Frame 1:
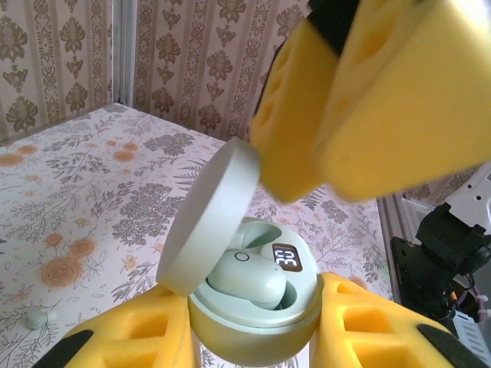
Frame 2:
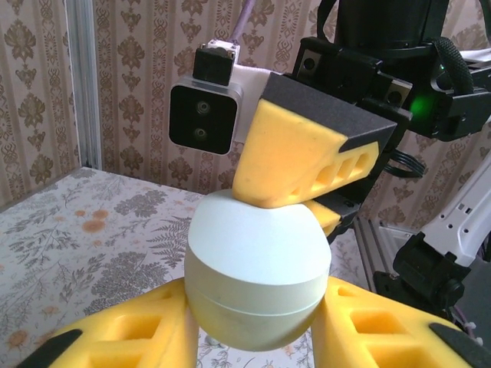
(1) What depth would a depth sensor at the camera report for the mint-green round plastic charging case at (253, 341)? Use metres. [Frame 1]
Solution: Approximately 0.069 m.
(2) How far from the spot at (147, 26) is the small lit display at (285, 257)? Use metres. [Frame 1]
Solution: Approximately 0.810 m.
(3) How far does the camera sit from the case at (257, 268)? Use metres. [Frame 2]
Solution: Approximately 0.068 m.
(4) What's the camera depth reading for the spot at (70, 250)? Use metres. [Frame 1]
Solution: Approximately 0.384 m.
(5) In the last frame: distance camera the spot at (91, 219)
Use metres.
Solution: Approximately 0.589 m.
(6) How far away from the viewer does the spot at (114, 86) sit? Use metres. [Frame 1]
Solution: Approximately 0.807 m.
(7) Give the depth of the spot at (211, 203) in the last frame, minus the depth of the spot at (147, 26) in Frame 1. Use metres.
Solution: -0.644 m.
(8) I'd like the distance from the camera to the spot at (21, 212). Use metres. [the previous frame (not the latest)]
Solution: Approximately 0.413 m.
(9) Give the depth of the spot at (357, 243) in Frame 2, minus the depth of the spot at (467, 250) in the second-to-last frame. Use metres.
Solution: 0.274 m.
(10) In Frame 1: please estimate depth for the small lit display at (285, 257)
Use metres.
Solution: Approximately 0.092 m.
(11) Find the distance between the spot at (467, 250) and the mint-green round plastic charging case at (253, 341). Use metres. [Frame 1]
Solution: Approximately 0.440 m.
